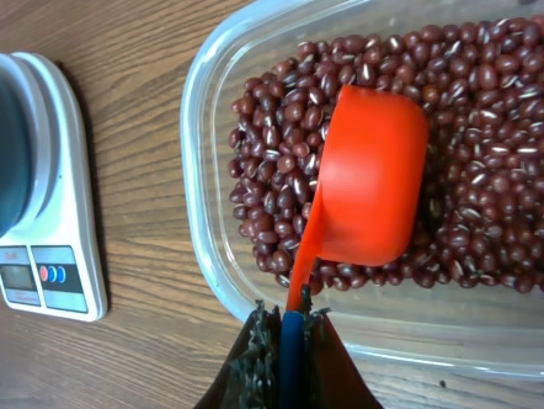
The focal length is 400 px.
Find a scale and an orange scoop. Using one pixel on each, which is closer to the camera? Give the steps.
Scale: at (46, 254), depth ≈ 32.0 cm
Orange scoop: at (362, 213), depth ≈ 12.0 cm
Depths: 12.0 < 32.0
Closer: orange scoop
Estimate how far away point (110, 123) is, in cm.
29.9
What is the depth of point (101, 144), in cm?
30.7
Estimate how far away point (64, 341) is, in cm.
35.4
